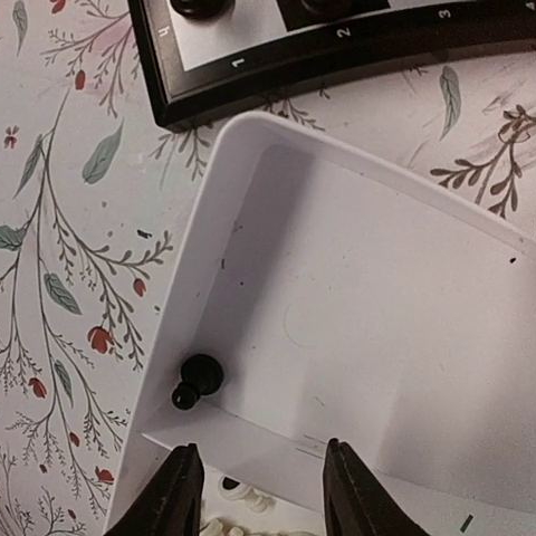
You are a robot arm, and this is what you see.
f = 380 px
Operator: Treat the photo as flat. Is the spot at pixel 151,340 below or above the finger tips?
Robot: above
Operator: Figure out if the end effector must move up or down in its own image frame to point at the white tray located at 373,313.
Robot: up
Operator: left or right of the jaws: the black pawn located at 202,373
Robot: left
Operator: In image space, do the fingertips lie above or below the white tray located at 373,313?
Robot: below
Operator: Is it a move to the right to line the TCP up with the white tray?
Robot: yes
